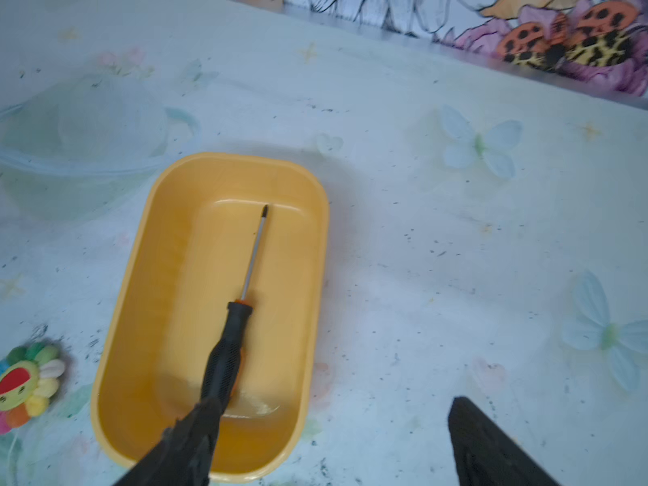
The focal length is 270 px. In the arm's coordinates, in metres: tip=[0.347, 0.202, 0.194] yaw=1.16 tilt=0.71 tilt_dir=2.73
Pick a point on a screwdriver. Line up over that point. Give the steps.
Screwdriver: pixel (222, 368)
Spot straight below the gripper: (334, 353)
Error right in the picture ~ -0.099 m
Error up in the picture ~ -0.008 m
Picture right, in the arm's axes = (cos(yaw), sin(yaw)) = (cos(1.16), sin(1.16)) = (0.399, 0.917)
Picture up, in the arm's axes = (-sin(yaw), cos(yaw)) = (-0.917, 0.399)
Move = error right * picture right + error up * picture up = -0.099 * (0.399, 0.917) + (-0.008) * (-0.917, 0.399) = (-0.032, -0.094) m
Target = tip + move = (0.347, 0.202) + (-0.032, -0.094) = (0.315, 0.108) m
Length of the move = sqrt((-0.032)**2 + (-0.094)**2) = 0.099 m
Lined up before moving (within 0.02 m)? 0.099 >= 0.02, so no
